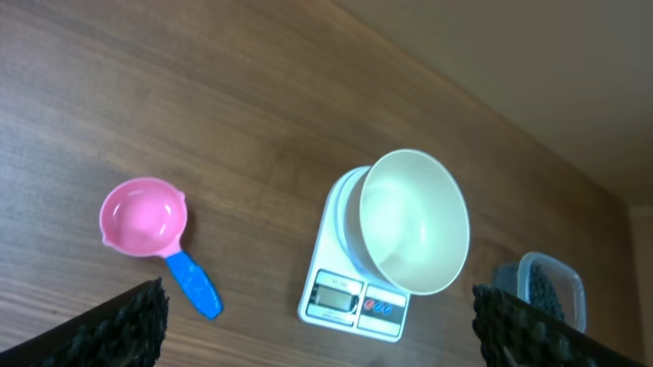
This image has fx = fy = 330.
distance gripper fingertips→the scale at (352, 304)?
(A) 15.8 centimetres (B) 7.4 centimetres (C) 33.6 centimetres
C
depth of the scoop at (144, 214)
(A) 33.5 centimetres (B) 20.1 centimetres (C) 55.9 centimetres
A
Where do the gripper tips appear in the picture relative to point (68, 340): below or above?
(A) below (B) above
B
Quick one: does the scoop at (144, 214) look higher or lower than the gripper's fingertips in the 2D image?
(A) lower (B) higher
B
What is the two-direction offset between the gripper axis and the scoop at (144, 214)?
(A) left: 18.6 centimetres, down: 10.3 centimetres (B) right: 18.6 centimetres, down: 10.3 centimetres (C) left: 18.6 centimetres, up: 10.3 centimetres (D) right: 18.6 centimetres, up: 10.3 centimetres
A
